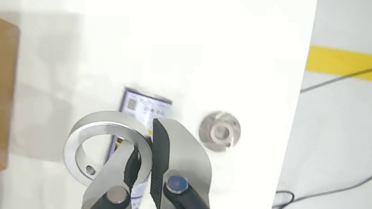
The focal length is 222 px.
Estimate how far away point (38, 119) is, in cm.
34.9
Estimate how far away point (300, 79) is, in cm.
29.8
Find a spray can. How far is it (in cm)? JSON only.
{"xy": [145, 106], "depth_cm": 26.0}
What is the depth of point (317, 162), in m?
0.791
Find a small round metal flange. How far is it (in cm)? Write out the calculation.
Location: (219, 131)
Edge pixels: (208, 114), (230, 147)
Size in the image = √((230 − 208)² + (147 − 114)²) = 40 px
Real size ≈ 5.5 cm
Distance = focal length × real size / size in the image = 222 × 5.5 / 40 = 30.5 cm
